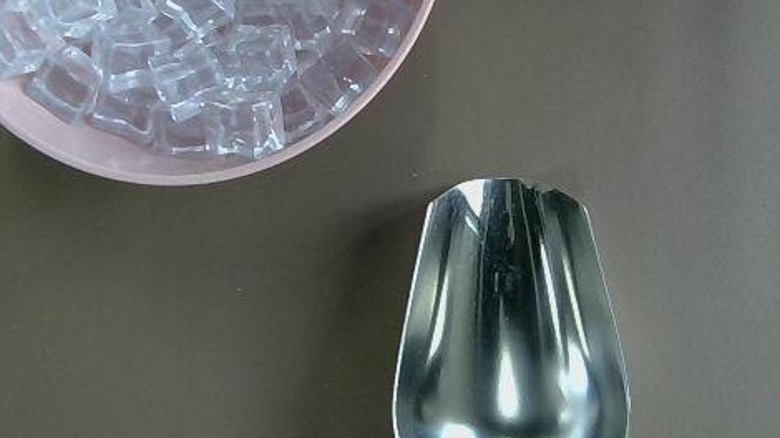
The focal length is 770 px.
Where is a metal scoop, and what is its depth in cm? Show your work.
Pixel: (511, 405)
Endpoints: (395, 379), (624, 379)
Apparent span = 624 - 395 = 229 px
Actual span ≈ 9.6 cm
Distance = focal length · actual span / apparent span = 770 · 9.6 / 229 = 32.3 cm
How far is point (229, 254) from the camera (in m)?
0.366
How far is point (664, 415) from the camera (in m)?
0.353
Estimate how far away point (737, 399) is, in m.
0.351
